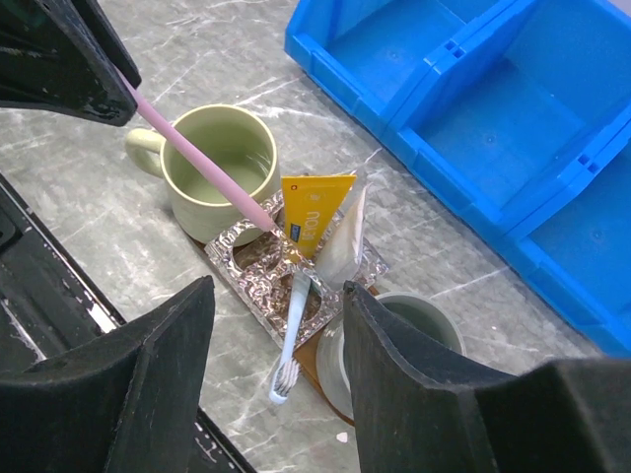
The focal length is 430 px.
Is the camera more than 50 cm away from the yellow tube @ (313, 212)? Yes or no?
Answer:
No.
whats closer to the camera the spot at (191, 176) or the blue bin @ (557, 128)
Answer:
The spot at (191, 176).
If I'm looking through this camera, how far away is the spot at (132, 141), in cm?
Answer:
33.7 cm.
What's the camera's distance to the spot at (434, 249), in cm?
Answer:
45.0 cm.
Quick check: how far is the blue bin @ (557, 128) from the yellow tube @ (313, 212), in cm?
Answer:
37.8 cm.
